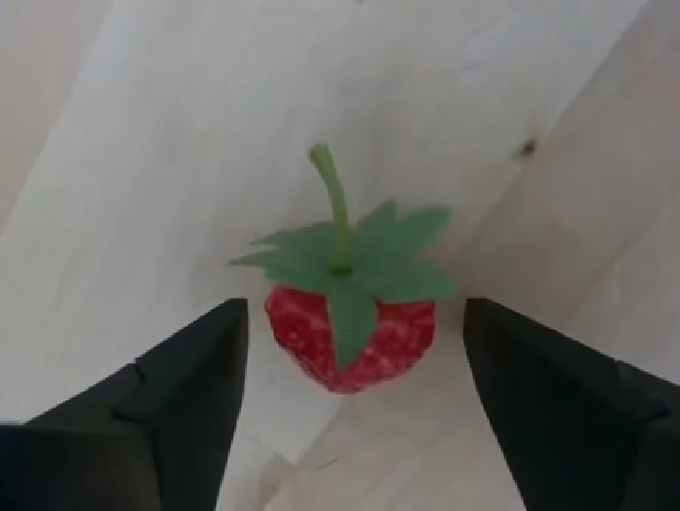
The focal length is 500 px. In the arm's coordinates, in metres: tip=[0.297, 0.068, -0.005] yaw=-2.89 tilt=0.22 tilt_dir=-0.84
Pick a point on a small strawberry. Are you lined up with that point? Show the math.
Small strawberry: pixel (349, 318)
Where the gripper would land: (361, 325)
Gap right in the picture ≈ -0.002 m
Gap up in the picture ≈ 0.005 m
Picture right, in the arm's axes = (cos(yaw), sin(yaw)) = (cos(-2.89), sin(-2.89)) = (-0.969, -0.249)
Picture up, in the arm's axes = (-sin(yaw), cos(yaw)) = (0.249, -0.969)
Move = gap right · picture right + gap up · picture up = -0.002 · (-0.969, -0.249) + 0.005 · (0.249, -0.969) = (0.003, -0.004) m
New position = tip + move = (0.297, 0.068) + (0.003, -0.004) = (0.300, 0.064) m
Length of the move = √(0.003² + (-0.004)²) = 0.005 m
Lined up (within 0.02 m)? 0.005 < 0.02, so yes
